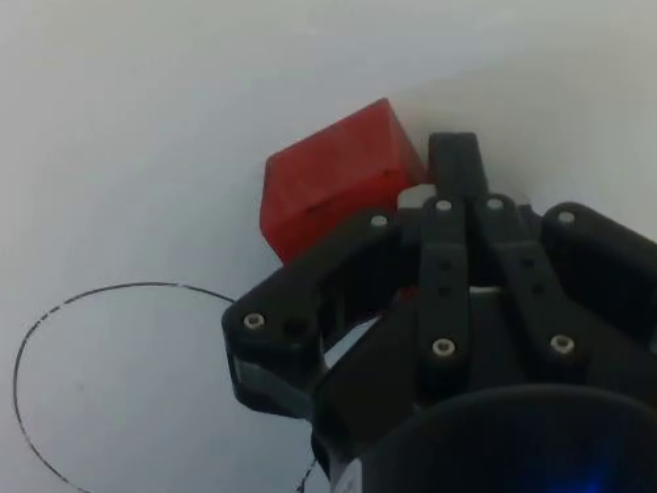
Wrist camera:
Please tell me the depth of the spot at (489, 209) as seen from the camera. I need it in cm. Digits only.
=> 18.3
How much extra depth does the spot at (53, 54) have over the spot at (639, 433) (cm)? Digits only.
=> 15.5
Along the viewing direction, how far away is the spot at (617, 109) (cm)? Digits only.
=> 27.8
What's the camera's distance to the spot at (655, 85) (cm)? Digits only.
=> 27.4
